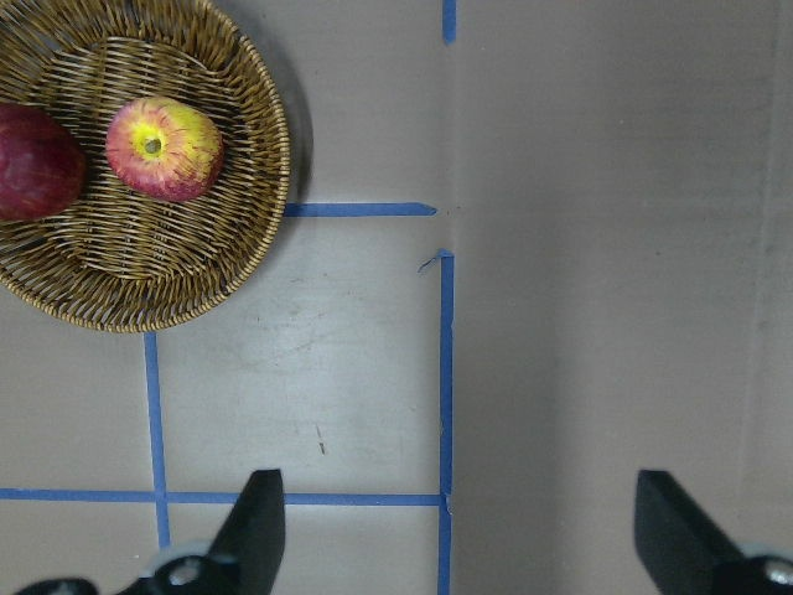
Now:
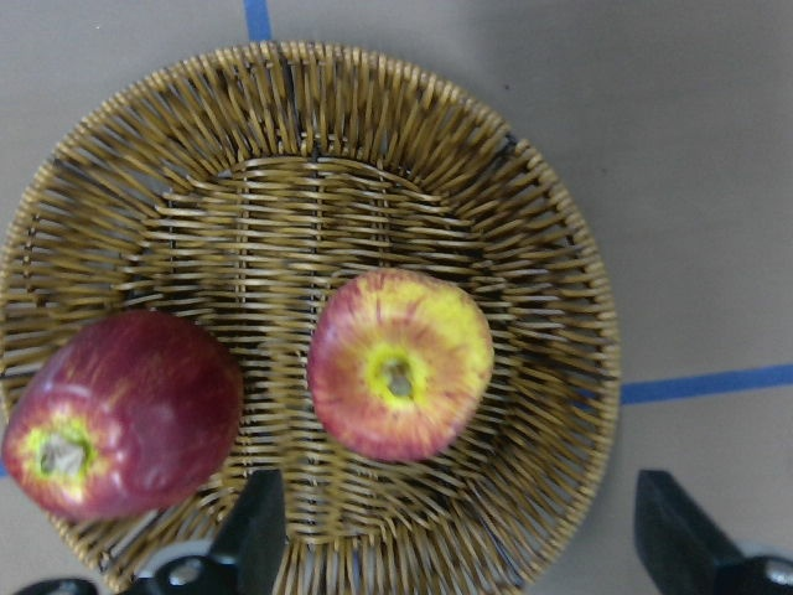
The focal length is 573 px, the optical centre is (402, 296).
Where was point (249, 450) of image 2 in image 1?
[91, 215]
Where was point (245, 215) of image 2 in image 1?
[104, 70]
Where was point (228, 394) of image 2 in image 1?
[70, 159]
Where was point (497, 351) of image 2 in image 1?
[246, 171]
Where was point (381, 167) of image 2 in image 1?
[184, 51]
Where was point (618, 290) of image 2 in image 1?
[317, 143]
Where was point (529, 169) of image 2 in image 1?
[247, 52]
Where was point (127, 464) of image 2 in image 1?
[0, 168]
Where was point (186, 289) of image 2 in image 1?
[64, 110]
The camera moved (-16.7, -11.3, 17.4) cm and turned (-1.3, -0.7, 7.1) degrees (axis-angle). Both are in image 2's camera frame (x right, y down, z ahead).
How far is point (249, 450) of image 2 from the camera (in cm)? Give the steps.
Same point in image 1: (91, 215)
Lens distortion: small
Without the rotation = (91, 215) rotated by (1.3, 0.7, -7.1) degrees = (91, 241)
Disparity in y = 241 - 450 = -209 px
Pixels from centre = 241 - 296 = -55 px
Depth = (focal length · move down - pixels from centre · move ahead) / disparity = (573 · (-11.3) - (-55) · 17.4) / (-209) = (-6474.9 - (-957)) / (-209) = -5517.9 / (-209) = 26.4 cm
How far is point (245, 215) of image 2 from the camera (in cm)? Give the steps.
Same point in image 1: (104, 70)
Lens distortion: small
Without the rotation = (104, 70) rotated by (1.3, 0.7, -7.1) degrees = (84, 95)
Disparity in x = 84 - 245 = -161 px
Pixels from centre = 84 - 402 = -318 px
Depth = (focal length · move right - pixels from centre · move ahead) / disparity = (573 · (-16.7) - (-318) · 17.4) / (-161) = (-9569.1 - (-5533.2)) / (-161) = -4035.9 / (-161) = 25.1 cm
